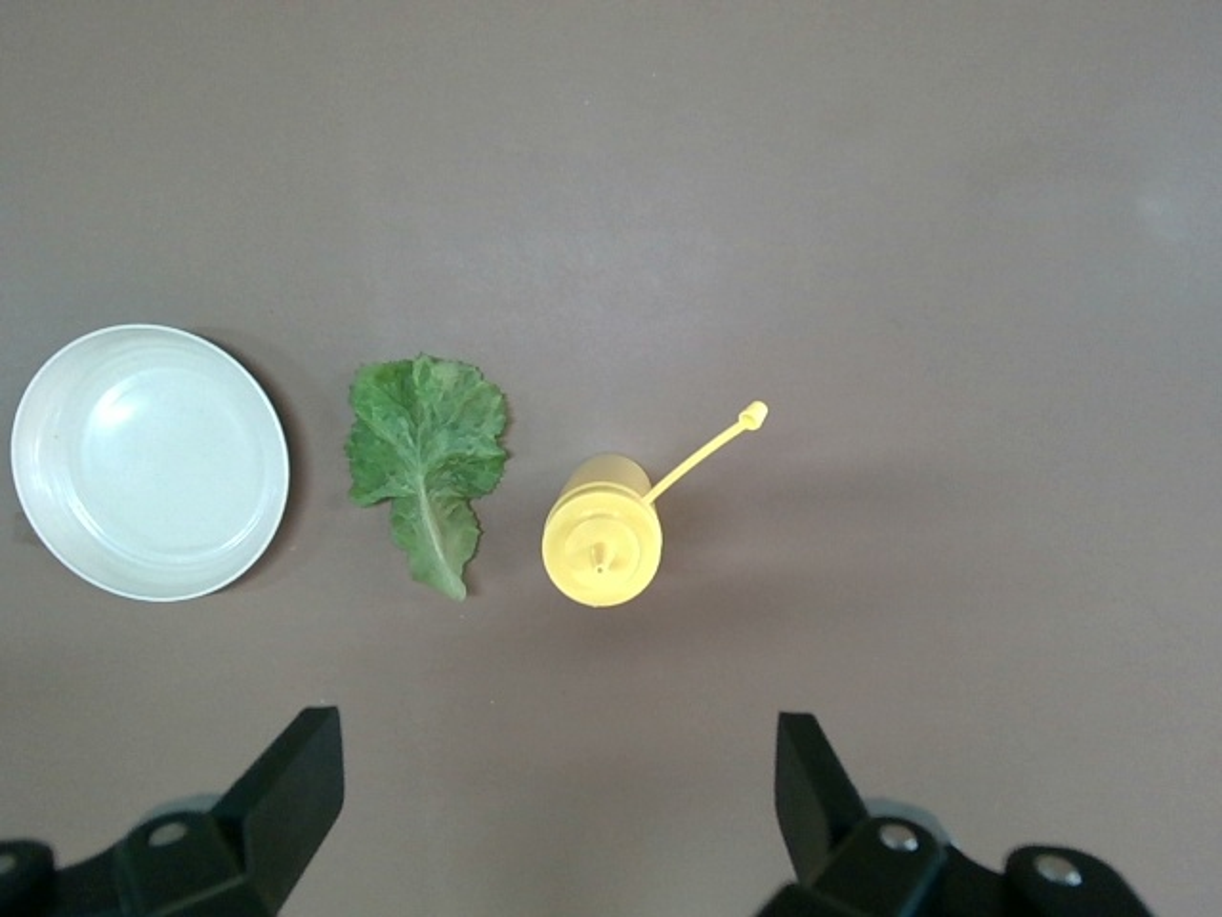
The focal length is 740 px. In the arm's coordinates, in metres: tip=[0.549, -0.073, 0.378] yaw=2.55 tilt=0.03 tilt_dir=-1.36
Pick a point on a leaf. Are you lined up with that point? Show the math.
Leaf: pixel (426, 453)
Spot straight below the gripper: (600, 542)
Error right in the picture: about -0.128 m
Error up in the picture: about 0.034 m
Picture right, in the arm's axes = (cos(yaw), sin(yaw)) = (cos(2.55), sin(2.55)) = (-0.830, 0.558)
Picture up, in the arm's axes = (-sin(yaw), cos(yaw)) = (-0.558, -0.830)
Move = error right * picture right + error up * picture up = -0.128 * (-0.830, 0.558) + 0.034 * (-0.558, -0.830) = (0.087, -0.100) m
Goal = tip + move = (0.549, -0.073) + (0.087, -0.100) = (0.636, -0.173) m
Length of the move = sqrt(0.087^2 + (-0.100)^2) = 0.133 m
Lined up (within 0.02 m)? 0.133 >= 0.02, so no
